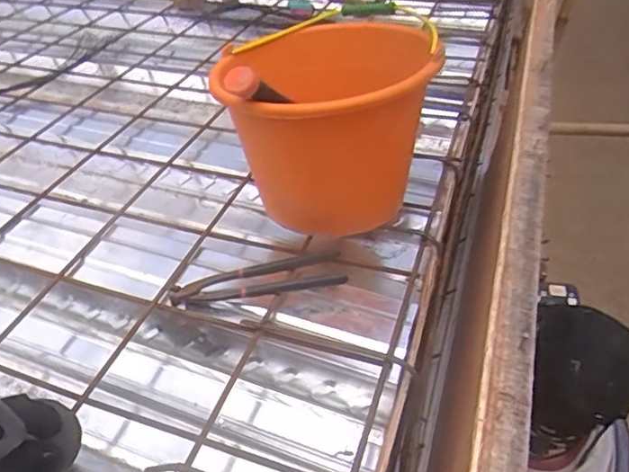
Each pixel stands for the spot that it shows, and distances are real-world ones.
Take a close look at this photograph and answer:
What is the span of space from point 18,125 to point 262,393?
0.813 m

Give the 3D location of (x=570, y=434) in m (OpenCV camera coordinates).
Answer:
(0.437, 0.344, 1.005)

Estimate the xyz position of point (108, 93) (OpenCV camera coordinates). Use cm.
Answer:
(-49.6, -34.3, 128.0)

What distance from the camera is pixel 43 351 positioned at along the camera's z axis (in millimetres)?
672

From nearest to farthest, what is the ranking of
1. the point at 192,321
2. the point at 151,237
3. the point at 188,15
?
the point at 192,321
the point at 151,237
the point at 188,15

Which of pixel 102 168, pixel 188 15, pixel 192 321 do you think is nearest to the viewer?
pixel 192 321

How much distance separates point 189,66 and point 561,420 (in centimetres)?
104.7

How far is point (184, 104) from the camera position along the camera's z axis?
4.106 feet

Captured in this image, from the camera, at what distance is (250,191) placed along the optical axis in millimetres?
944

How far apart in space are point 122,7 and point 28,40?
294 mm

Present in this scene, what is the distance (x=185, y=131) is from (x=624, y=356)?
82.4 centimetres

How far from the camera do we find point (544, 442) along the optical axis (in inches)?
39.36

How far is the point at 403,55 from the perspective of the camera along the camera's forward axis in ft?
2.519

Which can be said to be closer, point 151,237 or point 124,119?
point 151,237

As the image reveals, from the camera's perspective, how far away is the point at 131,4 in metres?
1.563

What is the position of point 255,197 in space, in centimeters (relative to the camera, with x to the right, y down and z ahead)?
(-10.4, -6.7, 94.3)

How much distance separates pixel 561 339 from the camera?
3.054 ft

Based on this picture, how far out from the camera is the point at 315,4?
151.4cm

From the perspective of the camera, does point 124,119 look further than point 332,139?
Yes

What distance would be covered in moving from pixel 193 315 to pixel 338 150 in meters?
0.270

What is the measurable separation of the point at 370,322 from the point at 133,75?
3.108 feet

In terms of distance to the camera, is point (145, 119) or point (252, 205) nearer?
point (252, 205)

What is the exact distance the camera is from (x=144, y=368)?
2.244 feet
